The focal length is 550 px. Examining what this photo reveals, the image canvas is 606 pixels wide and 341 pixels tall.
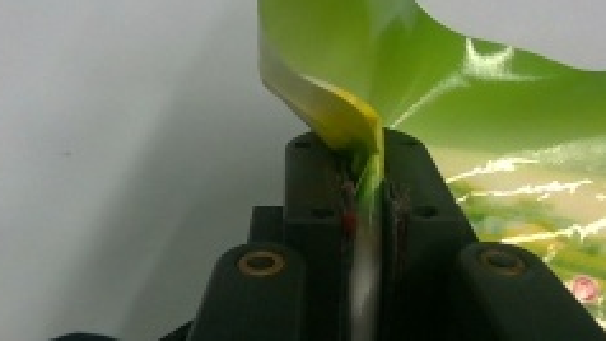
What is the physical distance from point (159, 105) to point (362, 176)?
10.3cm

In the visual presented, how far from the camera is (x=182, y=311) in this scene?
162mm

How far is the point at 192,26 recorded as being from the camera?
0.614 ft

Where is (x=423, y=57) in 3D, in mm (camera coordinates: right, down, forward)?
(39, -37, 180)

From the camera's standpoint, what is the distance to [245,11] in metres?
0.189

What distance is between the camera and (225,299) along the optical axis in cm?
6.7

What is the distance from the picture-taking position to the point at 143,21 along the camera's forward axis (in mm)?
188

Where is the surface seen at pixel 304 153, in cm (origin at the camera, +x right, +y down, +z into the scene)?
(0.0, -0.3, 10.6)

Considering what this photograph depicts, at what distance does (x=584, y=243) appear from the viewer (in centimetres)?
16.4

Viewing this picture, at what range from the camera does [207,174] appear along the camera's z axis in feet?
0.568

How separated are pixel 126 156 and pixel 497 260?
13.0cm

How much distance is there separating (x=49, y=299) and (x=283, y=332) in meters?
0.126

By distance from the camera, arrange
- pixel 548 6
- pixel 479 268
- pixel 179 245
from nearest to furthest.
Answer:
pixel 479 268, pixel 179 245, pixel 548 6

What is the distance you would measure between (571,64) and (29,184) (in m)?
0.181

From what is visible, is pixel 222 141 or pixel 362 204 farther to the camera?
pixel 222 141

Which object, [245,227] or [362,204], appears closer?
[362,204]

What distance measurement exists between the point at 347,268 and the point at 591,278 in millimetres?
108

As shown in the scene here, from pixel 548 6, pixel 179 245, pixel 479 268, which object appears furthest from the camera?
pixel 548 6

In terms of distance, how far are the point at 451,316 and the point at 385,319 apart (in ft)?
0.034

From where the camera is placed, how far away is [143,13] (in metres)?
0.188

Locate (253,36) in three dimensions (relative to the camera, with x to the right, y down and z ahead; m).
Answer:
(-0.017, -0.045, 0.186)

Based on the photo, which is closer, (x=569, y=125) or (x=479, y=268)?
(x=479, y=268)

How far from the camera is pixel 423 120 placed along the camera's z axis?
173 mm
